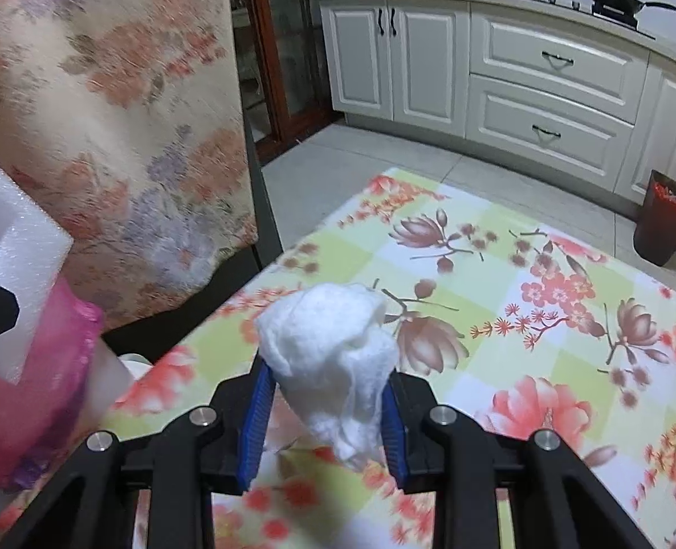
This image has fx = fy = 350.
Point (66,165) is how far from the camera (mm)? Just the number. 288
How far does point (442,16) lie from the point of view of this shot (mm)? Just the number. 1114
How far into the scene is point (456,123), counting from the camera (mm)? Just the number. 1446
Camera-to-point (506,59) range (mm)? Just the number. 1093
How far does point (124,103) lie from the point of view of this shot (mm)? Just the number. 341
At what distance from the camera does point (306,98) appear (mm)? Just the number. 1894
